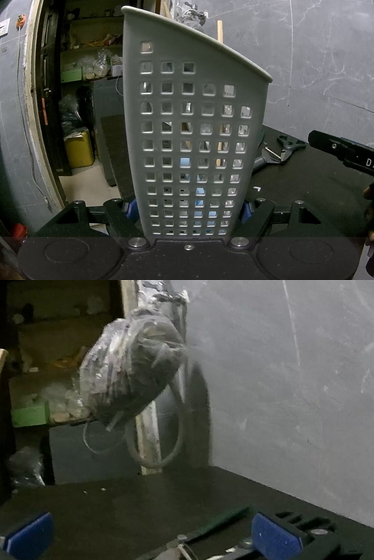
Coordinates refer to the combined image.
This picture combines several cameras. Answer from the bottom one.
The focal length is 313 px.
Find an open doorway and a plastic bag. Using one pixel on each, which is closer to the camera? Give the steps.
Open doorway: at (40, 315), depth ≈ 211.7 cm
Plastic bag: at (132, 369), depth ≈ 67.6 cm
Comparison: 67.6 < 211.7
Closer: plastic bag
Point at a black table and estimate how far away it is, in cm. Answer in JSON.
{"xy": [107, 508], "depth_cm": 49.1}
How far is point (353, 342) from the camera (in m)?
0.281
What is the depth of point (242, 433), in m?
0.599
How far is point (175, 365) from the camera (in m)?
0.716
